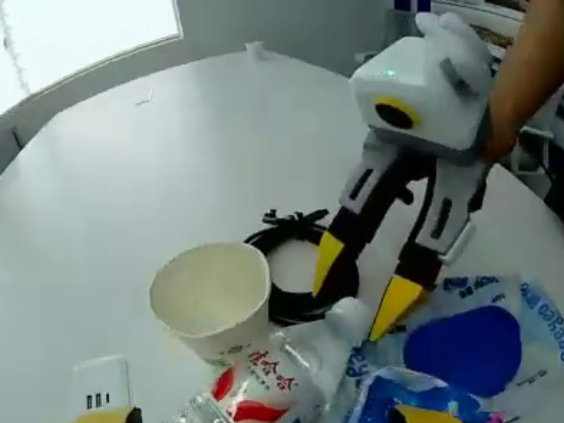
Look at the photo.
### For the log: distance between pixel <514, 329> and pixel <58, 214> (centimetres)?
71.0

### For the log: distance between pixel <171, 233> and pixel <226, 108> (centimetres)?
40.5

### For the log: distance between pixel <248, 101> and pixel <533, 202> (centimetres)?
60.3

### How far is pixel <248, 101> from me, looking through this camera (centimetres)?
67.9

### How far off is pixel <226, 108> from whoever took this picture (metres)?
0.666

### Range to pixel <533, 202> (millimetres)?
312

